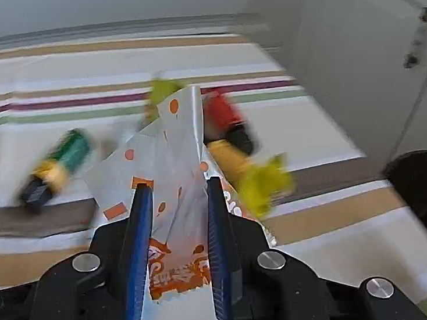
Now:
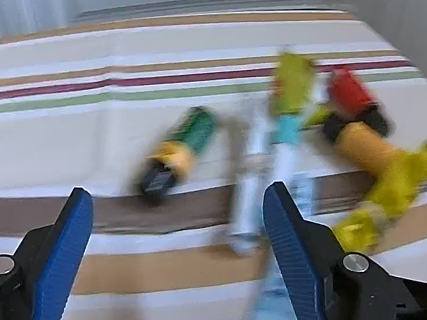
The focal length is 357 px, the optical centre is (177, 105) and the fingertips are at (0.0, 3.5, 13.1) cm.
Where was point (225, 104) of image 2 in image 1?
[100, 126]
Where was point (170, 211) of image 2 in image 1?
[46, 218]
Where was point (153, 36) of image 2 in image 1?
[51, 64]
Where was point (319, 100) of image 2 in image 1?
[192, 120]
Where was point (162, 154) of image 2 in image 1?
[40, 171]
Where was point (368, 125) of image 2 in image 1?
[230, 143]
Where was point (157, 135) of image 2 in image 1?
[41, 154]
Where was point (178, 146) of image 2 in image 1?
[54, 163]
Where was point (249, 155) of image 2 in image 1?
[113, 171]
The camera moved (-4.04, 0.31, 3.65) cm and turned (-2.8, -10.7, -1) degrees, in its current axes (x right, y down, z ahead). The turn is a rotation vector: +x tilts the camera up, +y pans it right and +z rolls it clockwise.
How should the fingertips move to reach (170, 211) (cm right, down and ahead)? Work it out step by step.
Match in image 1: (46, 218)
Lens distortion: too large to triangulate
Depth: about 19.4 cm
Right of the camera = (x - centre x) * depth / focal length = (170 - 177) * 19.4 / 357 = -0.4 cm
Down from the camera = (y - centre y) * depth / focal length = (211 - 105) * 19.4 / 357 = 5.8 cm
From the fingertips = (right, down, depth) - fingertips = (-0.4, 5.8, 19.4) - (0.0, 3.5, 13.1) = (-0.4, 2.3, 6.3) cm
Between the fingers? no
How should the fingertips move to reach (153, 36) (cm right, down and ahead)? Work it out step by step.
Match in image 1: (51, 64)
Lens distortion: too large to triangulate
Depth: about 35.7 cm
Right of the camera = (x - centre x) * depth / focal length = (153 - 177) * 35.7 / 357 = -2.4 cm
Down from the camera = (y - centre y) * depth / focal length = (36 - 105) * 35.7 / 357 = -6.9 cm
From the fingertips = (right, down, depth) - fingertips = (-2.4, -6.9, 35.7) - (0.0, 3.5, 13.1) = (-2.4, -10.4, 22.6) cm
Between the fingers? no
